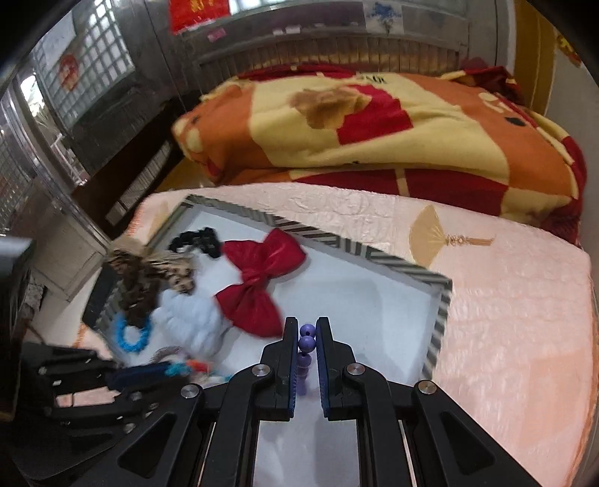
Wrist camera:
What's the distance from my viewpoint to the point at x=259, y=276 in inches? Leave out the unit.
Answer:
8
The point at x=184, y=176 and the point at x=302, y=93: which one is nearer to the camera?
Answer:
point at x=302, y=93
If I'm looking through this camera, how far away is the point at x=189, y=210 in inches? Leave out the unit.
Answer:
11
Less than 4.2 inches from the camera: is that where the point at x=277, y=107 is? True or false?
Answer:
False
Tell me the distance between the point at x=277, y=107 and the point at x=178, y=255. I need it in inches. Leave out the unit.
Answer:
8
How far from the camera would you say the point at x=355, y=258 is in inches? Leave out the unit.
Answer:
8
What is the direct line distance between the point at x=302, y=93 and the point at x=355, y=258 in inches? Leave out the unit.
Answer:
9
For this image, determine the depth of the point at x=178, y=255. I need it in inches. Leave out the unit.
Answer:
10
